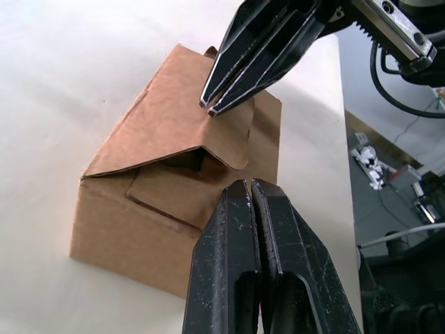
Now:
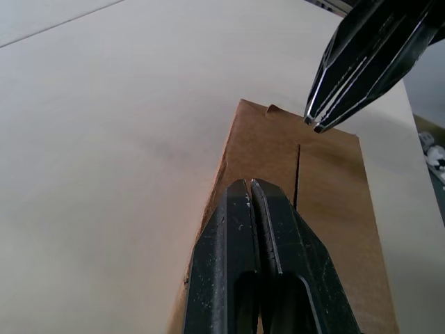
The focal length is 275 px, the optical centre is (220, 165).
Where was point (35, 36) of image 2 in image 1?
out of view
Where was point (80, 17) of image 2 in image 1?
out of view
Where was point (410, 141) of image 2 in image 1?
[336, 127]
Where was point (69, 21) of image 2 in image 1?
out of view
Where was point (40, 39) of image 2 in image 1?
out of view
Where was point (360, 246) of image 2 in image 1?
hidden
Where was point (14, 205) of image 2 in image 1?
out of view
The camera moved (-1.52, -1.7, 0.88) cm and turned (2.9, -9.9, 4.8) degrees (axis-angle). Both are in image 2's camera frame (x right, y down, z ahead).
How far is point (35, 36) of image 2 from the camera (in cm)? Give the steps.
In image 1: out of view, so can't triangulate
Depth by eye ≈ 22.4 cm
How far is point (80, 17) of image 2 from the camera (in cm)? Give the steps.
In image 1: out of view, so can't triangulate
Depth by eye ≈ 26.5 cm
